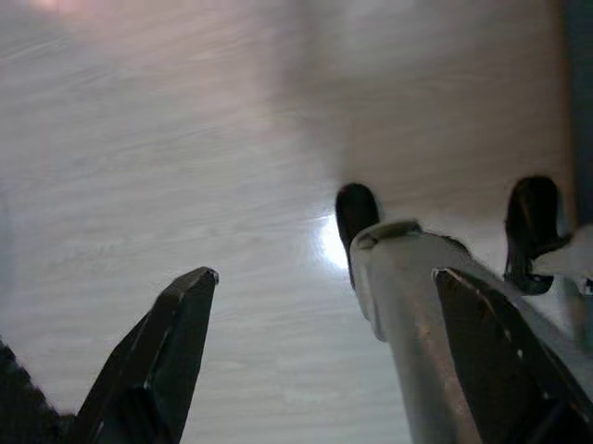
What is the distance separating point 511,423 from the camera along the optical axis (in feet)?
0.239

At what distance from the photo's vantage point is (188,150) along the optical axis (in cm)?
61.6

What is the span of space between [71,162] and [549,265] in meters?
0.763

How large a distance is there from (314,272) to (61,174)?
1.531ft

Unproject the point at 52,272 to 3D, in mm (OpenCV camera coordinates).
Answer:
(-456, 94, 693)

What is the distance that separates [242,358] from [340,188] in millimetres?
360

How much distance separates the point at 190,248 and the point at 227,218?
0.086 meters

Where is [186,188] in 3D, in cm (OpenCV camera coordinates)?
(-18.8, -5.5, 62.9)

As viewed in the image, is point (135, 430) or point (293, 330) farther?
point (293, 330)

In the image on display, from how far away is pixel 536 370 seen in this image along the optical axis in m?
0.069

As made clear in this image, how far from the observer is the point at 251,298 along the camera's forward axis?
0.663 metres

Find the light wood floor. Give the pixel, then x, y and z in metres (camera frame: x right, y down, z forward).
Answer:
[185, 140], at (-0.185, -0.132, 0.614)

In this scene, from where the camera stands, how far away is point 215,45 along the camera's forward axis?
0.592 m

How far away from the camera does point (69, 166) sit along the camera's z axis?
0.643 meters

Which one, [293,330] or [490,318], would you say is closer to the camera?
[490,318]

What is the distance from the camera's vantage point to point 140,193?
639mm

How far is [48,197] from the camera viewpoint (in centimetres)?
66.0
